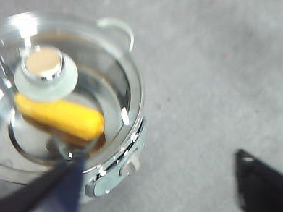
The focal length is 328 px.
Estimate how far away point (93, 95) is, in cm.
52.9
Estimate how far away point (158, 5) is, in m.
0.70
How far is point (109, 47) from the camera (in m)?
0.47
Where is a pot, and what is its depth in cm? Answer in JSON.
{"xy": [114, 170], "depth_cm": 40.7}
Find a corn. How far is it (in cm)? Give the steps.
Pixel: (59, 117)
Opposite edges: (15, 99), (104, 129)
Apparent size = sqrt((104 - 15)^2 + (129 - 99)^2) = 94 px
Physical size ≈ 13.4 cm
Distance = focal length * physical size / apparent size = 328 * 13.4 / 94 = 46.8 cm
